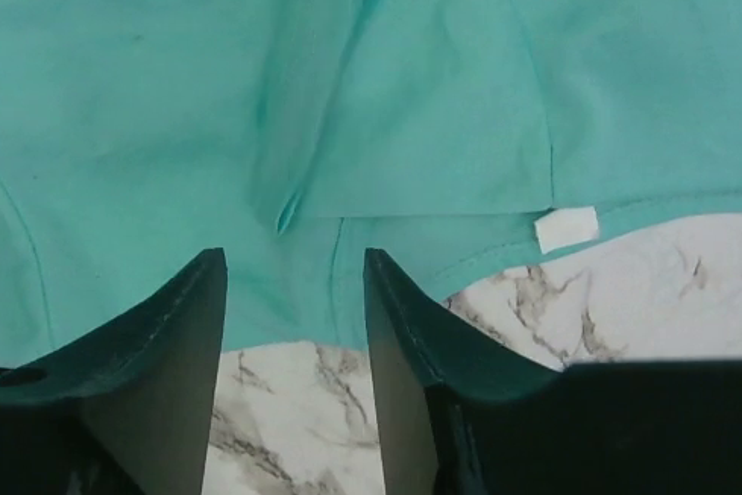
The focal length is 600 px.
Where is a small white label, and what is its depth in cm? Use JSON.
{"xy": [565, 227], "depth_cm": 24.3}
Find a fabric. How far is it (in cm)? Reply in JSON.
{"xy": [129, 43], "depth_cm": 22.6}
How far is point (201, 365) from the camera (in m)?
0.110
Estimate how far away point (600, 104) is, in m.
0.229
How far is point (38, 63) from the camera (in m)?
0.229
